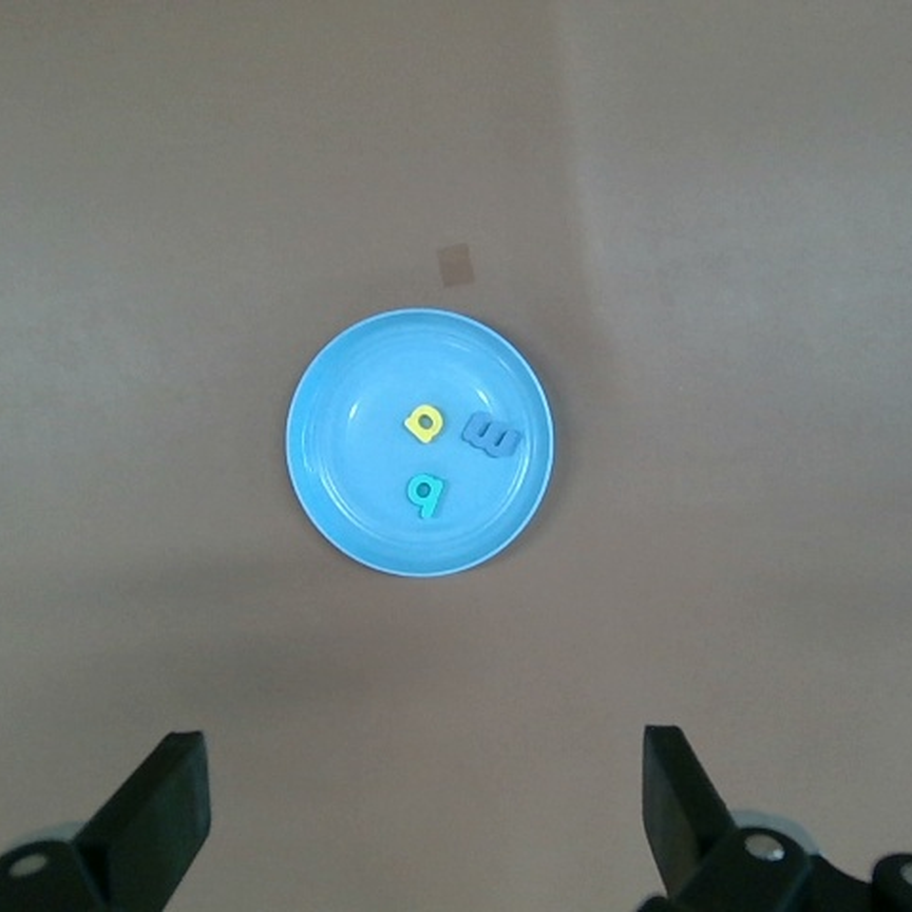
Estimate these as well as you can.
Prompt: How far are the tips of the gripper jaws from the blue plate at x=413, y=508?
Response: 40.3 cm

